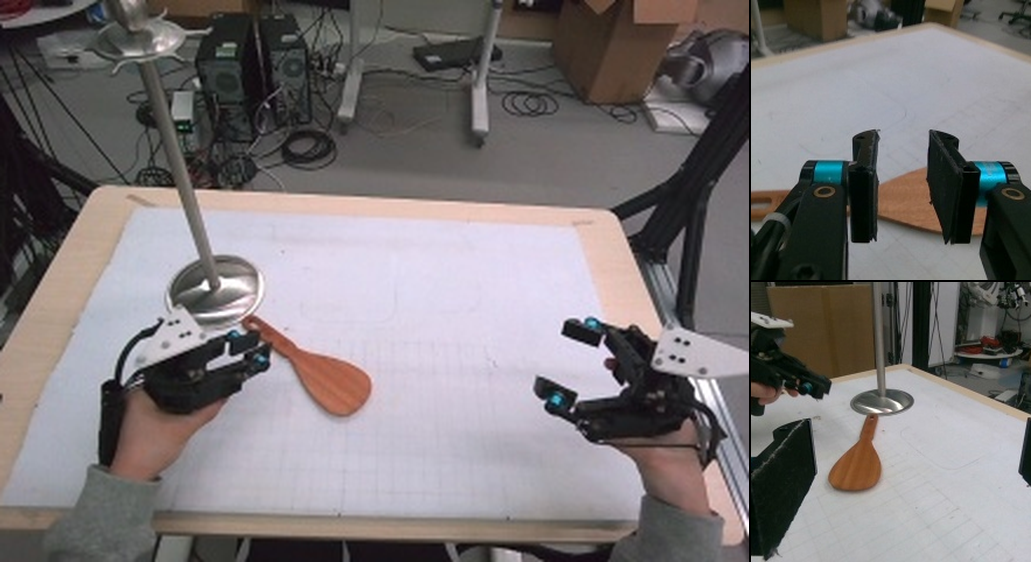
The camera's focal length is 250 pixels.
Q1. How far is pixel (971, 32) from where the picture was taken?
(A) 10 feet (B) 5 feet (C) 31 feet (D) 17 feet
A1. A

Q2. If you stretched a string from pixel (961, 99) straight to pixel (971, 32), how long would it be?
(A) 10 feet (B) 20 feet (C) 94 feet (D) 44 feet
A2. A

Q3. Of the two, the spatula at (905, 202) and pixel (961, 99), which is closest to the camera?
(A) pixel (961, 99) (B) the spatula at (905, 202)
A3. B

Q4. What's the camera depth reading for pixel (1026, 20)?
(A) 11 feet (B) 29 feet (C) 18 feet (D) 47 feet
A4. A

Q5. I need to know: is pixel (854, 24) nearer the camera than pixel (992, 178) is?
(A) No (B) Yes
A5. A

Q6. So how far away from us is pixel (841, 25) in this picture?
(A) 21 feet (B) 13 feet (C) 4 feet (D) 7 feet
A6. D

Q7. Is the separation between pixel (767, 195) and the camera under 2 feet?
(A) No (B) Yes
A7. B

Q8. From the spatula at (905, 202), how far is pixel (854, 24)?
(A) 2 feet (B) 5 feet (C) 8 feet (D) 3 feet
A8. C

